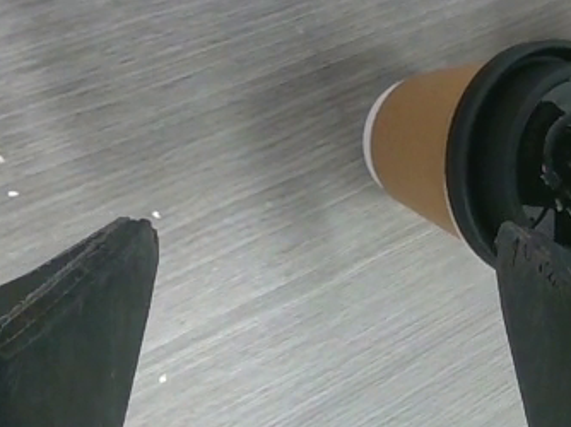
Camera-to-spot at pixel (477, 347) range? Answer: 36.5 cm
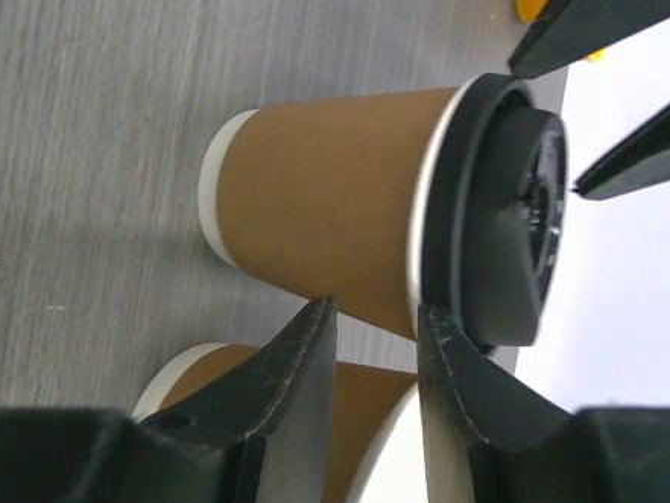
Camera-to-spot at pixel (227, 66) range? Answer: 20.8 cm
